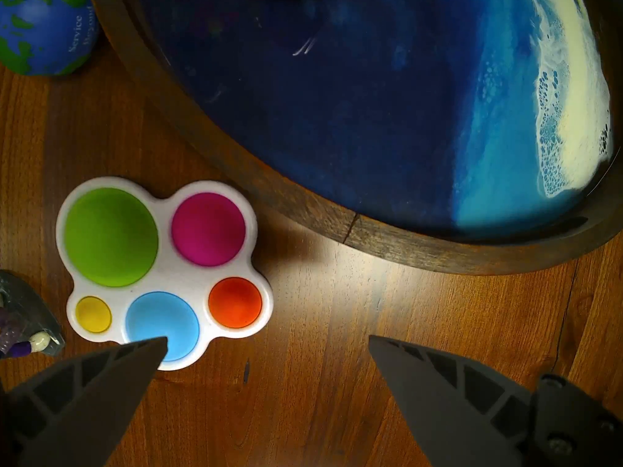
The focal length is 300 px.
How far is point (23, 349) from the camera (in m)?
0.165
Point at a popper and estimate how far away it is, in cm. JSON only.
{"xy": [160, 269], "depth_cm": 17.9}
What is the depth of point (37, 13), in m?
0.103
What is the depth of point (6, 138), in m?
0.167
